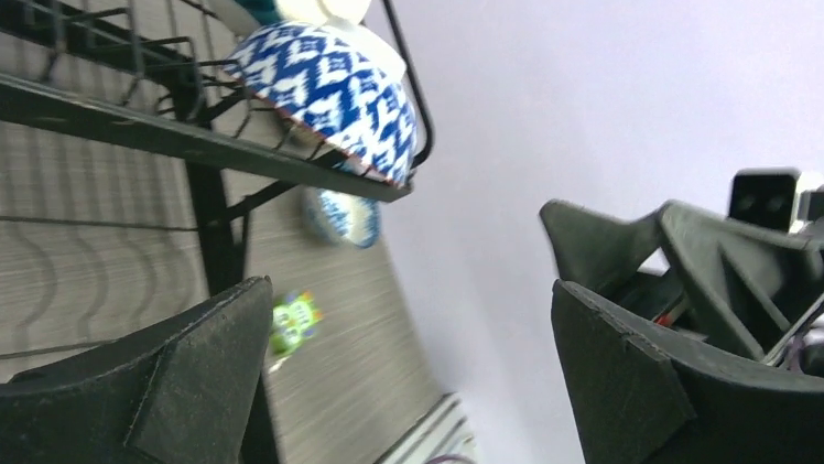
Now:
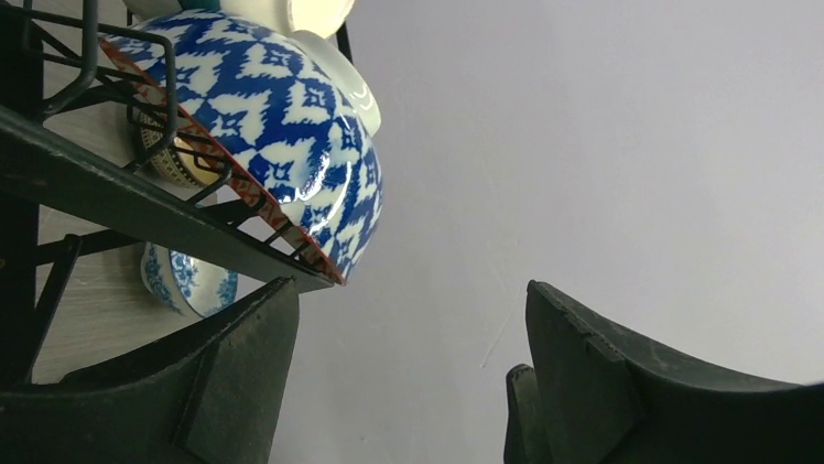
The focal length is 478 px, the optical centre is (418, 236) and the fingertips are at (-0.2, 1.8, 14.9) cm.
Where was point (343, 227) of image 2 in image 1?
[377, 144]
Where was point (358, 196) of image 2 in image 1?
[382, 122]
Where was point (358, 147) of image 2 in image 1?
[375, 88]
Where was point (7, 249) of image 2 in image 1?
[214, 212]
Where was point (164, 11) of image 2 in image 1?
[251, 27]
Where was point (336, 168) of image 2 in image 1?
[360, 106]
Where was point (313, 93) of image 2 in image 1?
[335, 61]
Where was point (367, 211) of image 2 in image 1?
[394, 130]
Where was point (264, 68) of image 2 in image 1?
[301, 55]
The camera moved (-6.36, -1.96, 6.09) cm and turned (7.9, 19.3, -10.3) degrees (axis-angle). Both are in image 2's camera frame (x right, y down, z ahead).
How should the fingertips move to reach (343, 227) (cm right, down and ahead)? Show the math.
Same point in image 1: (377, 144)
Lens distortion: small
Without the rotation = (377, 144) rotated by (-7.9, -19.3, 10.3) degrees = (219, 185)
Parallax in x = 219 - 343 = -124 px
Pixels from centre = 219 - 418 = -199 px
Depth = (focal length * move right - pixels from centre * move ahead) / parallax = (478 * (-6.36) - (-199) * 6.09) / (-124) = (-3040.08 - (-1211.91)) / (-124) = -1828.17 / (-124) = 14.7 cm
Right of the camera = (x - centre x) * depth / focal length = (343 - 418) * 14.7 / 478 = -2.3 cm
Down from the camera = (y - centre y) * depth / focal length = (227 - 236) * 14.7 / 478 = -0.3 cm
From the fingertips = (right, down, depth) - fingertips = (-2.3, -0.3, 14.7) - (-0.2, 1.8, 14.9) = (-2.1, -2.1, -0.2) cm
Would closing now pinch that exact spot? maybe
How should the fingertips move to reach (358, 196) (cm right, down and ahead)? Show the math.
Same point in image 1: (382, 122)
Lens distortion: small
Without the rotation = (382, 122) rotated by (-7.9, -19.3, 10.3) degrees = (230, 164)
Parallax in x = 230 - 358 = -128 px
Pixels from centre = 230 - 418 = -188 px
Depth = (focal length * move right - pixels from centre * move ahead) / parallax = (478 * (-6.36) - (-188) * 6.09) / (-128) = (-3040.08 - (-1144.92)) / (-128) = -1895.16 / (-128) = 14.8 cm
Right of the camera = (x - centre x) * depth / focal length = (358 - 418) * 14.8 / 478 = -1.9 cm
Down from the camera = (y - centre y) * depth / focal length = (196 - 236) * 14.8 / 478 = -1.2 cm
From the fingertips = (right, down, depth) - fingertips = (-1.9, -1.2, 14.8) - (-0.2, 1.8, 14.9) = (-1.7, -3.0, -0.1) cm
Would closing now pinch that exact spot? no
